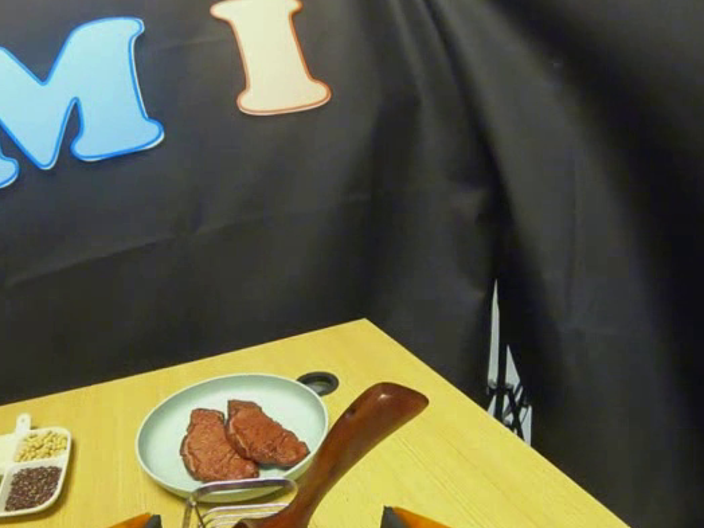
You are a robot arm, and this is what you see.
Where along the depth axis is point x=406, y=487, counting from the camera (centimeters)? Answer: 32.0
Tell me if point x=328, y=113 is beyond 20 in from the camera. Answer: yes
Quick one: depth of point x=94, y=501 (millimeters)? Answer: 282
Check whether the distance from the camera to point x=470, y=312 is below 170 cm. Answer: yes
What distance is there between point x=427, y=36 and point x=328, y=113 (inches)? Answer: 11.6
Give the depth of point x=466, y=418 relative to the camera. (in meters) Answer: 0.414
